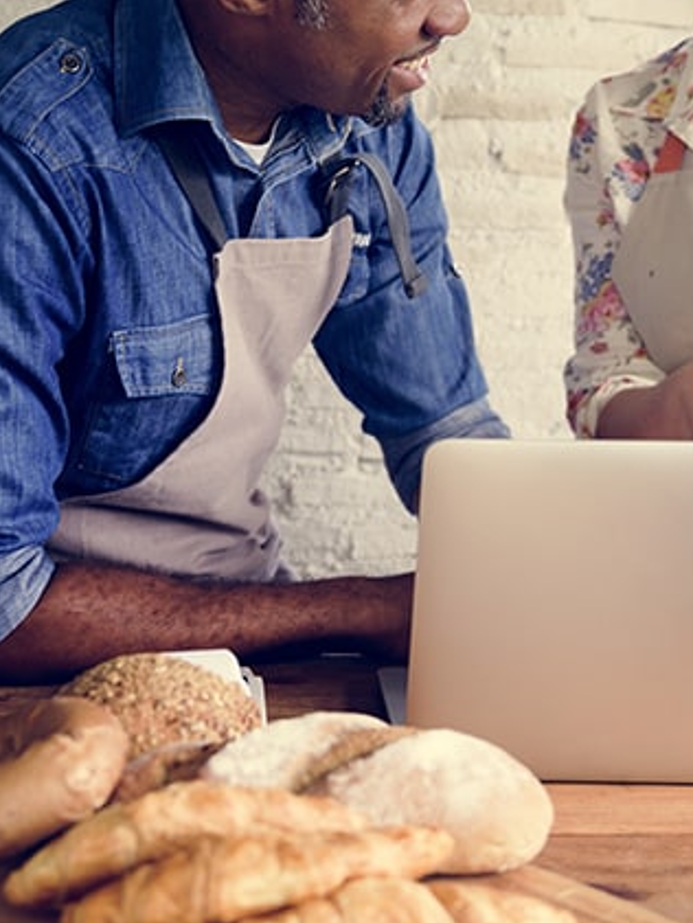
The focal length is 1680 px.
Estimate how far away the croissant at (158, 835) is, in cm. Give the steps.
Edge pixels: (3, 894), (350, 810)
Actual size ≈ 17.0 cm
Size in the image = √((350 − 3)² + (894 − 810)²) = 357 px
Depth = focal length × actual size ÷ size in the image = 1680 × 17.0 ÷ 357 = 80.0 cm
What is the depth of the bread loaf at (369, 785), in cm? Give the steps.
Edge pixels: (251, 730), (545, 847)
Actual size ≈ 16.7 cm
Size in the image = √((545 − 251)² + (847 − 730)²) = 316 px
Depth = focal length × actual size ÷ size in the image = 1680 × 16.7 ÷ 316 = 88.8 cm
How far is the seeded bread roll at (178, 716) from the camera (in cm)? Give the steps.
Edge pixels: (116, 795), (265, 718)
Actual size ≈ 10.1 cm
Size in the image = √((265 − 116)² + (795 − 718)²) = 168 px
Depth = focal length × actual size ÷ size in the image = 1680 × 10.1 ÷ 168 = 101.0 cm
